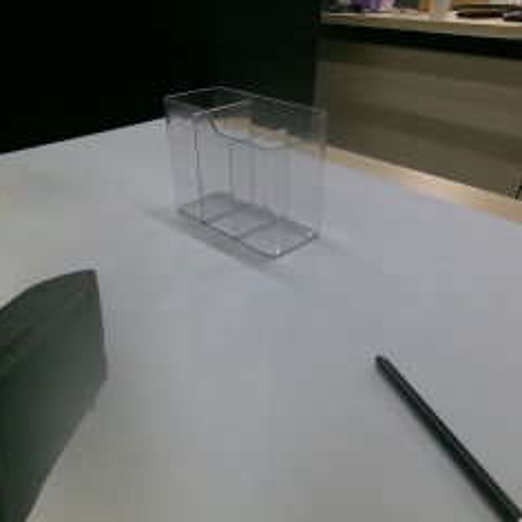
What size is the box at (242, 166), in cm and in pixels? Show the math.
True size ≈ 12.2 cm
Edges: (238, 240), (246, 94)
Apparent size = √((246 − 238)² + (240 − 94)²) = 146 px
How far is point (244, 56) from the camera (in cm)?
119.0
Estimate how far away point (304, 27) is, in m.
1.315
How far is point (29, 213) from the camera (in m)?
0.429
